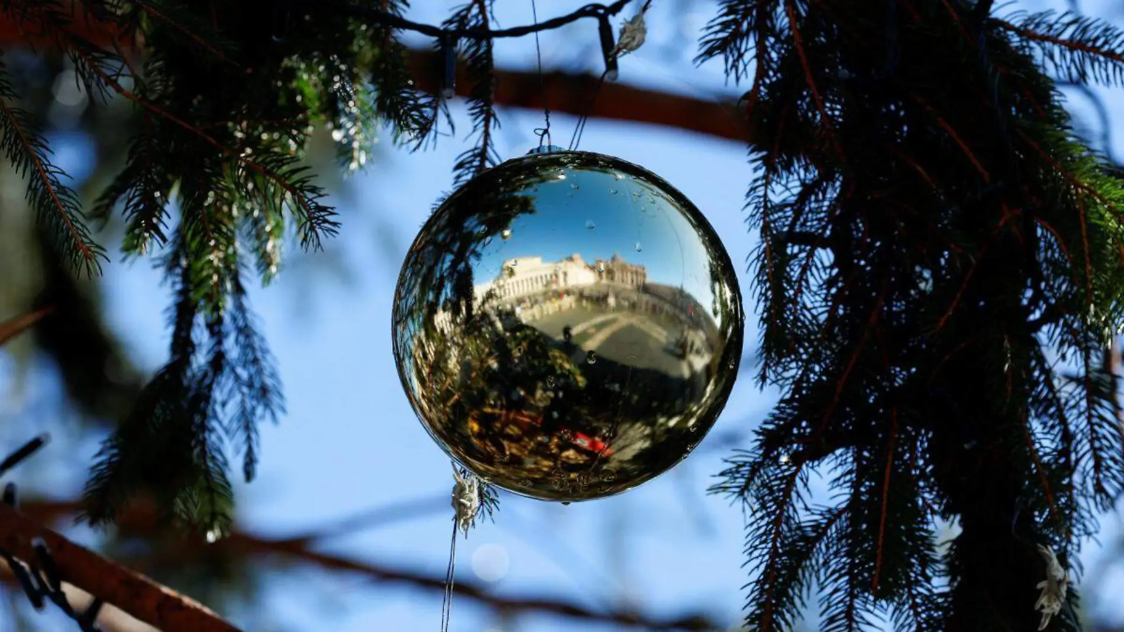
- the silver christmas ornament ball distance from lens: 0.515 m.
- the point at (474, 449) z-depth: 0.541 m.
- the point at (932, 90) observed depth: 0.644 m.
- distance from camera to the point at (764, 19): 0.636 m.
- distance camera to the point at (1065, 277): 0.620 m.
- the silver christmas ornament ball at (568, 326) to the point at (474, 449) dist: 0.052 m.
